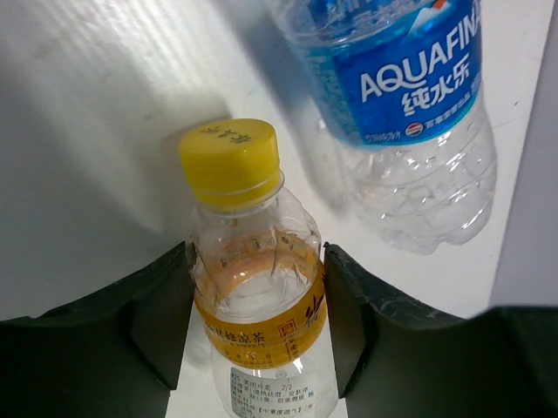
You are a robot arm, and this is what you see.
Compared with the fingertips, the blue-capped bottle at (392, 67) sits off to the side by thirty-eight millimetres right.
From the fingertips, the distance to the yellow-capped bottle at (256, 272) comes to thirty-three millimetres.
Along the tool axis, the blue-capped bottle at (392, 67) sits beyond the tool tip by seven millimetres.
